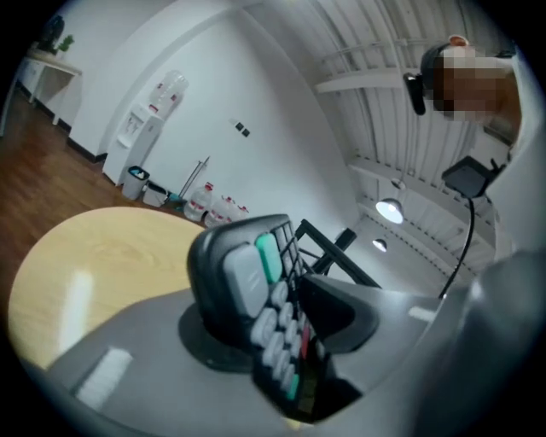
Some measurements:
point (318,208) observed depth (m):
2.9
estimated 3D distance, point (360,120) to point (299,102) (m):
1.1
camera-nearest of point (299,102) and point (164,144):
point (164,144)
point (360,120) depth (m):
1.6
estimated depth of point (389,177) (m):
1.8
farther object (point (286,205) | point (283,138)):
point (286,205)
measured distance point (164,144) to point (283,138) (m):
1.5
